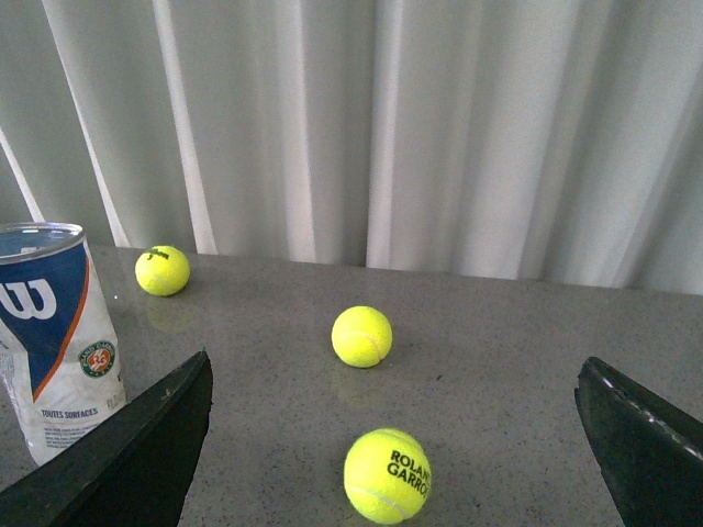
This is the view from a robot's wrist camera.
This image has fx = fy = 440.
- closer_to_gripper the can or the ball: The ball
